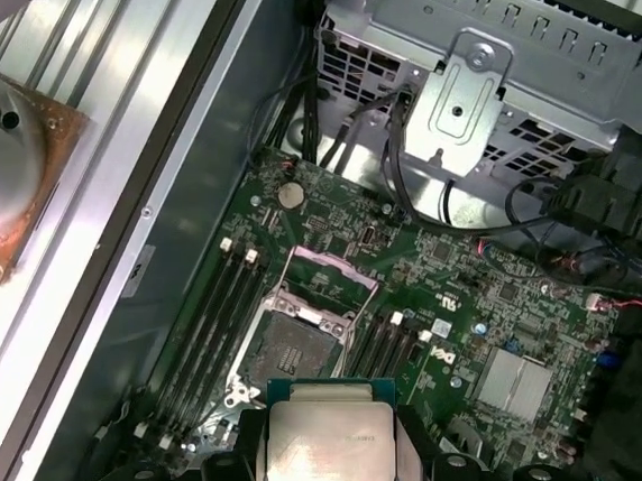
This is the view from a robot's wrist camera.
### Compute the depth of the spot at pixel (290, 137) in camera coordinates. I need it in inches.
The camera is 14.4 inches from the spot at pixel (290, 137).

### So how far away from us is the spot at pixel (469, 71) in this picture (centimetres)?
About 27.1 centimetres.

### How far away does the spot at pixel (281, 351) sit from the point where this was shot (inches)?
Its depth is about 13.0 inches.

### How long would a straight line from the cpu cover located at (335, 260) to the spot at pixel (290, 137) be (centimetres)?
The distance is about 10.9 centimetres.

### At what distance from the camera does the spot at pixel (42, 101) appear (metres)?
It's 0.355 metres away.

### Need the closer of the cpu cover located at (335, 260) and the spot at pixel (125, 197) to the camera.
That would be the spot at pixel (125, 197).

